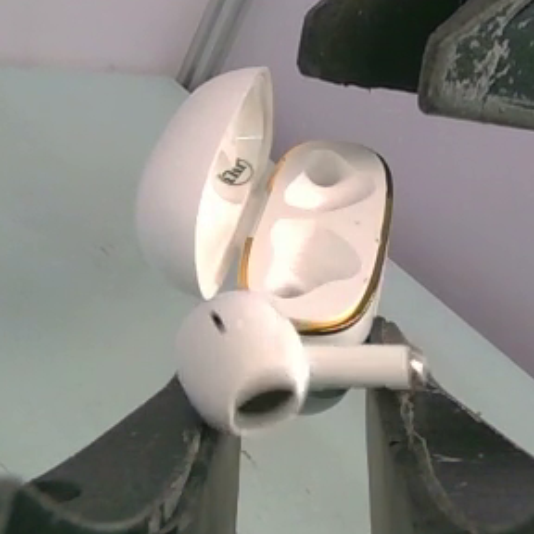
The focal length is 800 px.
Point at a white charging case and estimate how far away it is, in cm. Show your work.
Pixel: (288, 219)
Endpoints: (153, 151), (387, 246)
Size in pixels = sqrt((387 - 153)**2 + (246 - 151)**2) = 253 px
Actual size ~ 4.0 cm
Depth = focal length * actual size / size in pixels = 800 * 4.0 / 253 = 12.6 cm
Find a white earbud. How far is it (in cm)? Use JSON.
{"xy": [251, 371], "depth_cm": 10.8}
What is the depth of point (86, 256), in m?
0.530
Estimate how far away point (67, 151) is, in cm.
63.3
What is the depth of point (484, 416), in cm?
59.3
